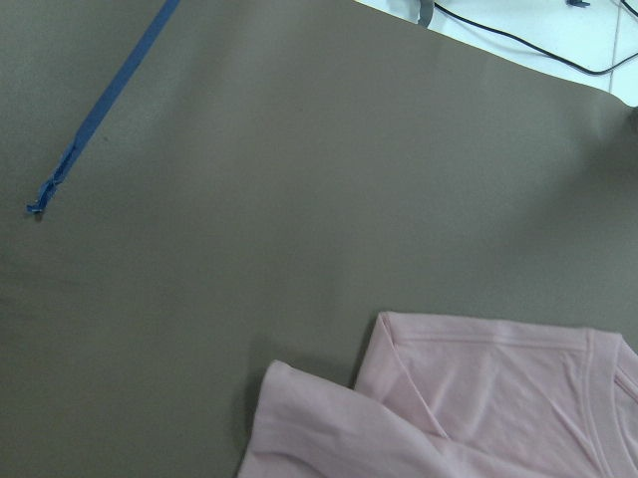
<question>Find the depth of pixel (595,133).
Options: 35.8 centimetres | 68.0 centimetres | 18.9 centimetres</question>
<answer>35.8 centimetres</answer>
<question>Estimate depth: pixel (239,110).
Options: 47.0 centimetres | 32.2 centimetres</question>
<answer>32.2 centimetres</answer>
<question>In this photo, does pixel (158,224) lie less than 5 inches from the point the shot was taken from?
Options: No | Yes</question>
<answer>No</answer>
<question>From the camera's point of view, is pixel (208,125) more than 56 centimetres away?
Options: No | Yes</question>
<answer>No</answer>
